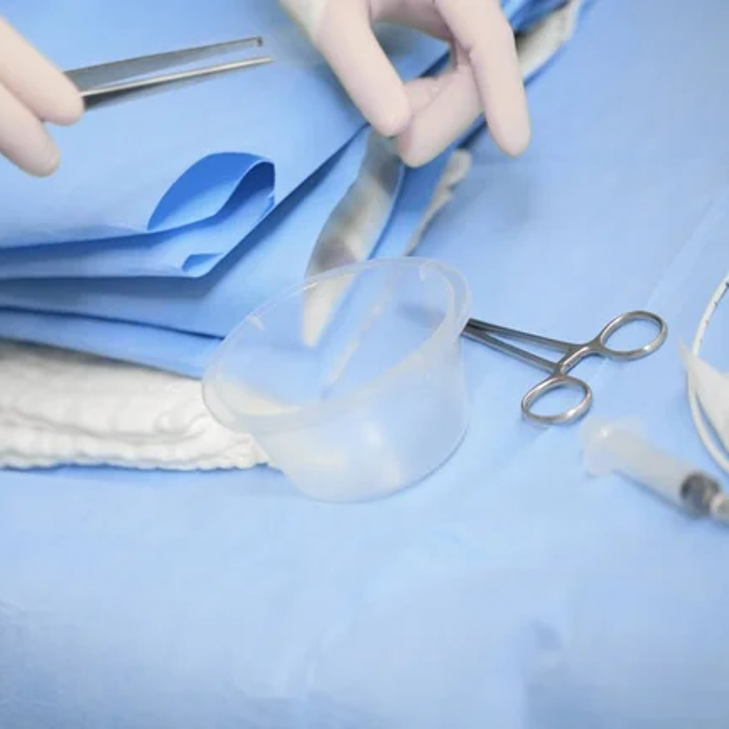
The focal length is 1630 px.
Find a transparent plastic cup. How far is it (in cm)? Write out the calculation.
Position in the image: (351, 377)
Opposite edges: (230, 427), (466, 319)
Size in the image = √((466 - 230)² + (427 - 319)²) = 260 px
True size ≈ 8.5 cm
Depth = focal length · true size / size in the image = 1630 · 8.5 / 260 = 53.3 cm
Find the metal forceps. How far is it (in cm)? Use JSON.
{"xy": [86, 83], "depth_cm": 54.0}
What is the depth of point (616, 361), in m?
0.515
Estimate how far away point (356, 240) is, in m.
0.592
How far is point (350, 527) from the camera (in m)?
0.494
